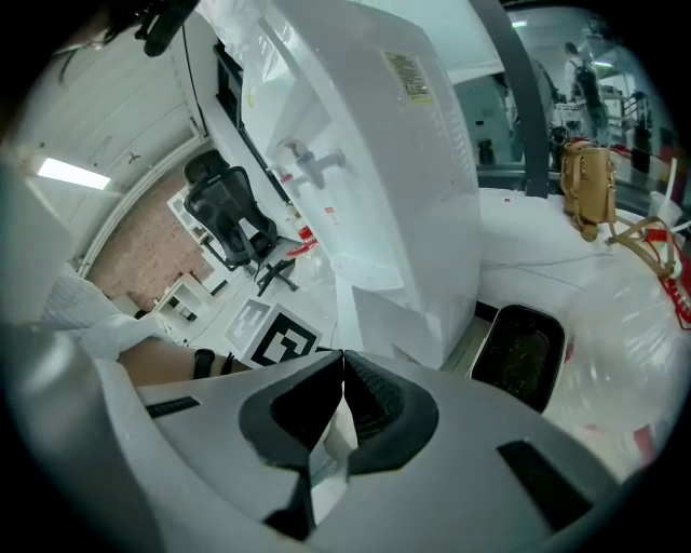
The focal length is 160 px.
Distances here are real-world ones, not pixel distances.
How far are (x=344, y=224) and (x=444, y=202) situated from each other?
0.179 meters

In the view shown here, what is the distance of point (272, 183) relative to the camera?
2076 mm

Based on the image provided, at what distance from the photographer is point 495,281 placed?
37.8 centimetres

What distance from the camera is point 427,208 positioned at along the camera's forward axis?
180 mm

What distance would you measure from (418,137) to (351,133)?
87mm

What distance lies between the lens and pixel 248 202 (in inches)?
43.90

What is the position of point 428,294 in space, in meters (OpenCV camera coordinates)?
(0.127, 0.035, 0.239)

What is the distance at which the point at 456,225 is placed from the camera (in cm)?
23.6

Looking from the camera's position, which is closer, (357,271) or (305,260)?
(357,271)

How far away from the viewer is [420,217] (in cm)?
17.7

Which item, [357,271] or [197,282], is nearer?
[357,271]

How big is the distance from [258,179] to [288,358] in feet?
8.476

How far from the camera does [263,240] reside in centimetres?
120.3

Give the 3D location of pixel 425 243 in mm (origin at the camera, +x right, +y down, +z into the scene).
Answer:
(102, -37, 197)

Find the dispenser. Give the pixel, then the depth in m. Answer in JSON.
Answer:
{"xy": [378, 162], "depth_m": 0.126}

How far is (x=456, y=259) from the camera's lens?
268 millimetres

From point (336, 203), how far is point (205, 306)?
11.409 ft

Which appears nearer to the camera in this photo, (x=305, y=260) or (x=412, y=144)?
(x=412, y=144)
